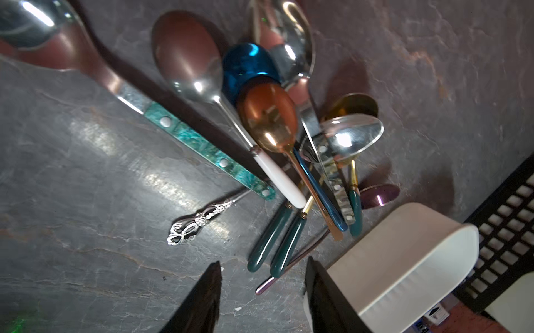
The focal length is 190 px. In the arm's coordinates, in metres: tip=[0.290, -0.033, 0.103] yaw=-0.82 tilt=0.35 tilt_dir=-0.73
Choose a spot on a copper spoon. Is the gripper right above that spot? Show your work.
Copper spoon: pixel (268, 115)
Where the gripper would land: (233, 184)
Error right in the image ≈ 0.023 m
Error up in the image ≈ 0.061 m
Image right, in the arm's axes = (cos(yaw), sin(yaw)) = (cos(-0.82), sin(-0.82)) = (0.682, -0.731)
Image up, in the arm's axes = (-sin(yaw), cos(yaw)) = (0.731, 0.682)
Move = error right × image right + error up × image up = 0.023 × (0.682, -0.731) + 0.061 × (0.731, 0.682) = (0.060, 0.025) m
Goal = tip + move = (0.290, -0.033) + (0.060, 0.025) = (0.350, -0.008) m
Length of the move = √(0.060² + 0.025²) = 0.065 m
Lined up (within 0.02 m)? 0.065 ≥ 0.02, so no
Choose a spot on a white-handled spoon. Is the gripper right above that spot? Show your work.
White-handled spoon: pixel (188, 57)
Where the gripper would land: (233, 184)
Error right in the image ≈ -0.022 m
Error up in the image ≈ 0.093 m
Image right, in the arm's axes = (cos(yaw), sin(yaw)) = (cos(-0.82), sin(-0.82)) = (0.682, -0.731)
Image up, in the arm's axes = (-sin(yaw), cos(yaw)) = (0.731, 0.682)
Move = error right × image right + error up × image up = -0.022 × (0.682, -0.731) + 0.093 × (0.731, 0.682) = (0.053, 0.080) m
Goal = tip + move = (0.290, -0.033) + (0.053, 0.080) = (0.343, 0.047) m
Length of the move = √(0.053² + 0.080²) = 0.096 m
Lined up (within 0.02 m)? 0.096 ≥ 0.02, so no
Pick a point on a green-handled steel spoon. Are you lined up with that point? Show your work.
Green-handled steel spoon: pixel (202, 143)
Where the gripper would land: (233, 184)
Error right in the image ≈ -0.021 m
Error up in the image ≈ 0.042 m
Image right, in the arm's axes = (cos(yaw), sin(yaw)) = (cos(-0.82), sin(-0.82)) = (0.682, -0.731)
Image up, in the arm's axes = (-sin(yaw), cos(yaw)) = (0.731, 0.682)
Move = error right × image right + error up × image up = -0.021 × (0.682, -0.731) + 0.042 × (0.731, 0.682) = (0.016, 0.044) m
Goal = tip + move = (0.290, -0.033) + (0.016, 0.044) = (0.306, 0.011) m
Length of the move = √(0.016² + 0.044²) = 0.047 m
Lined up (within 0.02 m)? 0.047 ≥ 0.02, so no
